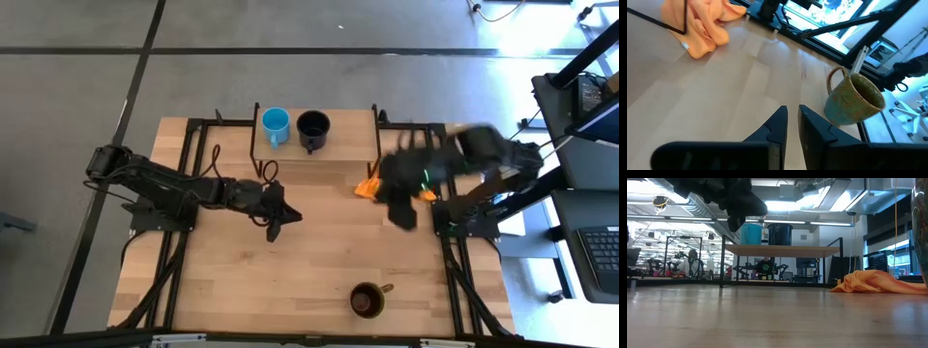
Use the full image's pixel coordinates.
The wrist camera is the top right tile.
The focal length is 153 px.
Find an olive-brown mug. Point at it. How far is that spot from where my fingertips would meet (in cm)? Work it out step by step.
Where the fingertips would meet: pixel (793, 113), depth ≈ 11.0 cm
Olive-brown mug: pixel (853, 98), depth ≈ 30.8 cm
Ahead = object depth − fingertip depth = 30.8 − 11.0 = 19.8 cm
Right of the fingertips ≈ 14.1 cm
Down from the fingertips ≈ 0.5 cm
Distance = √(ahead² + right² + down²) = √(19.8² + 14.1² + 0.5²) = 24.3 cm
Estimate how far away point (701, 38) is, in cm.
33.6
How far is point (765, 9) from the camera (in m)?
0.520
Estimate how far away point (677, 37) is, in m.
0.333
